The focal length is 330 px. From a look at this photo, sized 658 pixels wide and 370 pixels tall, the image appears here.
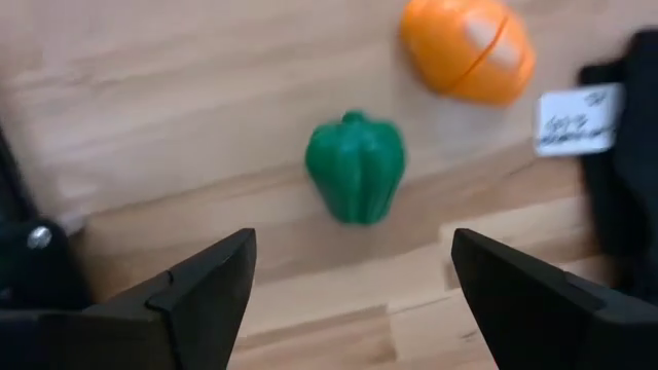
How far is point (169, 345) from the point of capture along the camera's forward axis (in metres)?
0.06

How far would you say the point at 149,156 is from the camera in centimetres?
18.4

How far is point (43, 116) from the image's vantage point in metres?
0.18

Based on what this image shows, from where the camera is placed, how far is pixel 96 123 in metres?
0.18

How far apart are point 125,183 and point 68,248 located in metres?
0.04

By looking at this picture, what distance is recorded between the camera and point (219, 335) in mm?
79

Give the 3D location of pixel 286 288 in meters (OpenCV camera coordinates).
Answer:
(-0.028, 0.063, 0.208)

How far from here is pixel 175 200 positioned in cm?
19.0

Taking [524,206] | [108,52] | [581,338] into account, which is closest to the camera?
[581,338]

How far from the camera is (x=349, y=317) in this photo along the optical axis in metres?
0.22

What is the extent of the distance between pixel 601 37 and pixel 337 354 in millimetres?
252

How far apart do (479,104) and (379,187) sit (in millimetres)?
85

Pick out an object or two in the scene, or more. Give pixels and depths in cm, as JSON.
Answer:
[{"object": "green pepper", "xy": [356, 177], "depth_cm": 15.1}, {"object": "orange fruit", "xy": [468, 48], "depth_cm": 15.0}]

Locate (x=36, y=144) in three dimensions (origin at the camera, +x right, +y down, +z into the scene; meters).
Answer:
(-0.160, -0.024, 0.179)

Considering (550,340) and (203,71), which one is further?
(203,71)

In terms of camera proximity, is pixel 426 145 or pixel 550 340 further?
pixel 426 145

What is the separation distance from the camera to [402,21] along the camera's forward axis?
0.17m

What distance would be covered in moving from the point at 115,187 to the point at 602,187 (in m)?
0.29
